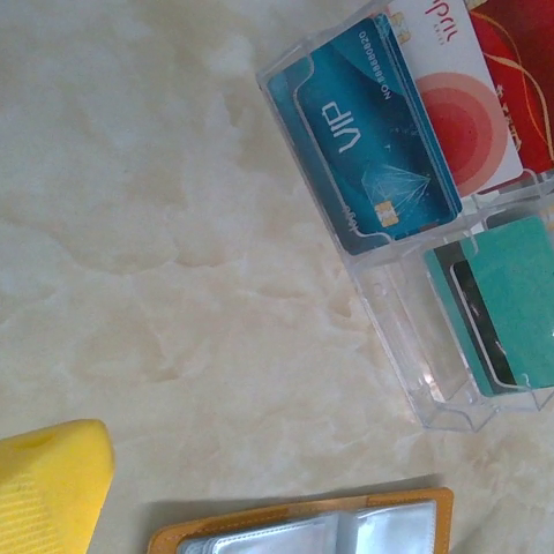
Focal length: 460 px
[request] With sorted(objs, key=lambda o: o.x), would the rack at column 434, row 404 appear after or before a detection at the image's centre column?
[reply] After
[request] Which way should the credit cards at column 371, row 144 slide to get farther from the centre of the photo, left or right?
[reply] Right
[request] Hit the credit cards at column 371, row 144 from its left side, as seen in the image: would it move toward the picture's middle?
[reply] No
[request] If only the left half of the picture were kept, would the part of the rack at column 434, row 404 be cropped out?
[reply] Yes
